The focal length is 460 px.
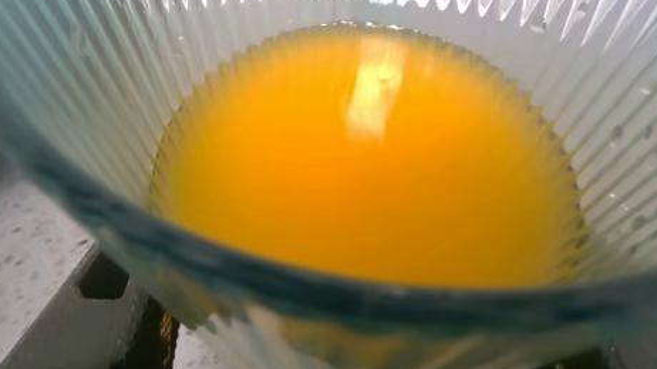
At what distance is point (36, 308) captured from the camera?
0.17 meters

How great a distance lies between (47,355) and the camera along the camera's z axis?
67mm

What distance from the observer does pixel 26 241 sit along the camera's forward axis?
0.19m

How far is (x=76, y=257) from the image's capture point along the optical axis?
0.18 meters

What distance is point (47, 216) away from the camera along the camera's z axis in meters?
0.19

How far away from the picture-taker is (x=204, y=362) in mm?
164

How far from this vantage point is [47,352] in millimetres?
67

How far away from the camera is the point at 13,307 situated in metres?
0.17
